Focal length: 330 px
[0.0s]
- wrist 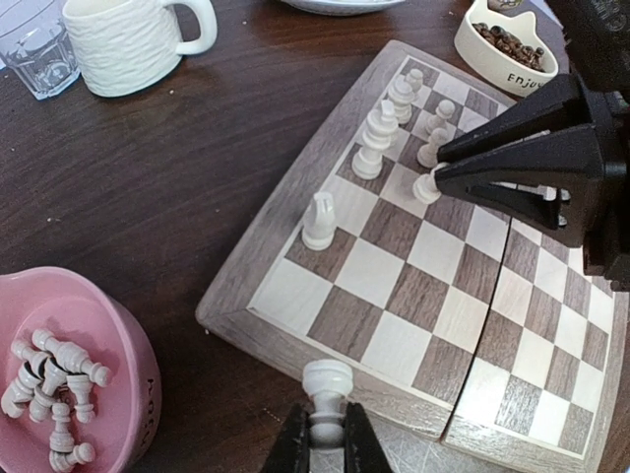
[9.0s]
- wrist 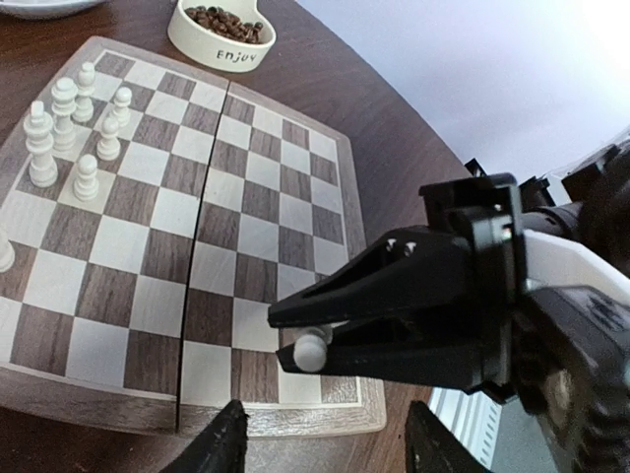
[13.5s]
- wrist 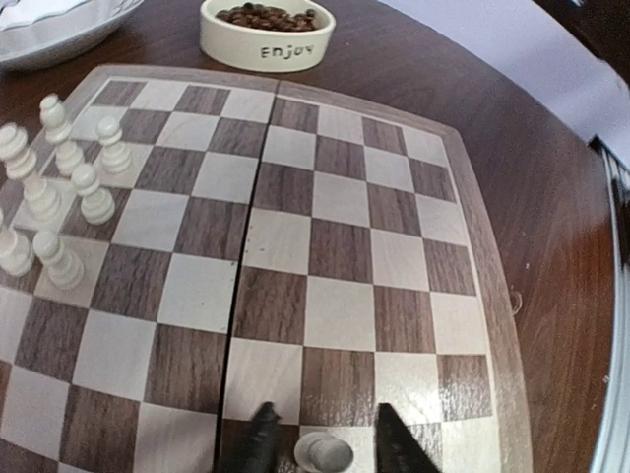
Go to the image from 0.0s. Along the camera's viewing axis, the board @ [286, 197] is 18.7 cm out.
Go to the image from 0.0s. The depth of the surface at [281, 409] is 16.7 cm.
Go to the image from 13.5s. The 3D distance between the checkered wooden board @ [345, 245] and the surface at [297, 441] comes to 8.7 cm.
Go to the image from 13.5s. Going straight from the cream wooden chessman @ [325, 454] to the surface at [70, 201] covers 15.3 cm.
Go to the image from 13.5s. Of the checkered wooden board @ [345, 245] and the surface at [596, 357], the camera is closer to the checkered wooden board @ [345, 245].
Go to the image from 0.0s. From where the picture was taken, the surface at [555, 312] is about 18.1 cm away.
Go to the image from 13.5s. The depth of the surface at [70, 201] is 12.7 cm.
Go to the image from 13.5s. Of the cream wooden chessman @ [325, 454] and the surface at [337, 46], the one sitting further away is the surface at [337, 46].
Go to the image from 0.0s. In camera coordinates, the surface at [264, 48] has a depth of 27.3 cm.
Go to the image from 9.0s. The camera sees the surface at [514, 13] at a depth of 44.4 cm.
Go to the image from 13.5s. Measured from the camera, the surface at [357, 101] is 21.9 cm away.
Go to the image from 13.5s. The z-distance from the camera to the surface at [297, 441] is 10.3 cm.
